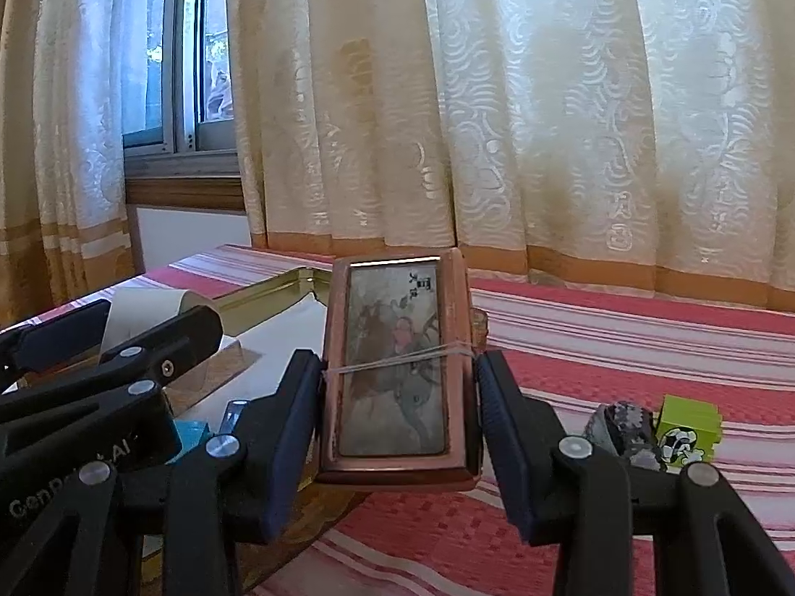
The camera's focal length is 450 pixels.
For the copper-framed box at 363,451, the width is 0.039 m.
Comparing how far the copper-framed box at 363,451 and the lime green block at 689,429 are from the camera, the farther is the lime green block.
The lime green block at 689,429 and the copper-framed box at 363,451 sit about 0.205 m from each other.
